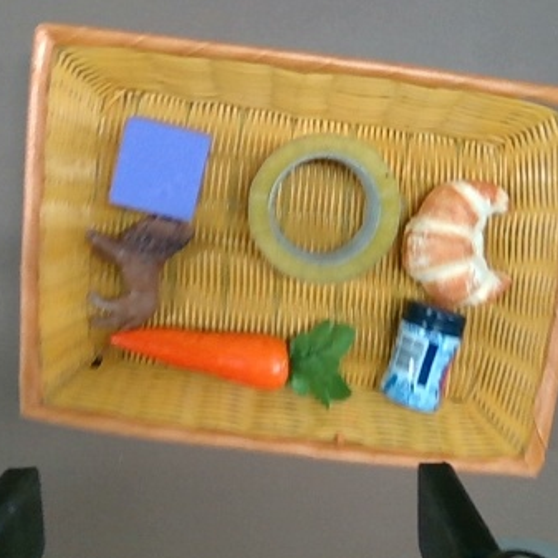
If you flipped this picture across its horizontal axis, on which side of the croissant would the tape be: right or left? left
Told to pick the object farther right in the photo, which should the robot choose: the tape or the purple cube located at 161,163? the tape
Which of the purple cube located at 161,163 or the croissant would a right-to-left scan of the image pass over second? the purple cube
After mirroring the image left-to-right, which would appear higher, the tape or the purple cube located at 161,163? the purple cube
Trimming one side off the image so that the part of the yellow tray located at 441,126 is cut out, which side goes, the left or right? right
